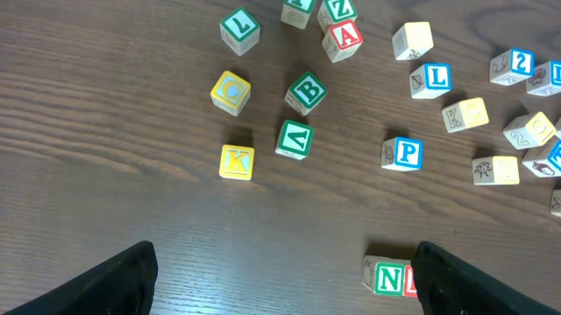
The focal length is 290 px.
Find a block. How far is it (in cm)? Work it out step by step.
Pixel: (240, 27)
Edges: (226, 43), (254, 19)
Apparent span = sqrt((254 - 226)^2 + (43 - 19)^2) = 37 px
True span ≈ 3.8 cm
Distance = focal length * true span / apparent span = 290 * 3.8 / 37 = 29.8 cm
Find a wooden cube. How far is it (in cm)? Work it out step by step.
Pixel: (412, 39)
Edges: (409, 23), (415, 58)
Apparent span = sqrt((415 - 409)^2 + (58 - 23)^2) = 36 px
True span ≈ 4.0 cm
Distance = focal length * true span / apparent span = 290 * 4.0 / 36 = 32.2 cm
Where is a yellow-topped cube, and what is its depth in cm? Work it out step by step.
Pixel: (237, 160)
Edges: (235, 179), (238, 146)
Apparent span = sqrt((238 - 235)^2 + (179 - 146)^2) = 33 px
True span ≈ 3.1 cm
Distance = focal length * true span / apparent span = 290 * 3.1 / 33 = 27.2 cm
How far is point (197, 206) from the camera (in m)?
0.29
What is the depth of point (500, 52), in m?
0.36
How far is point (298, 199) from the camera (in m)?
0.30
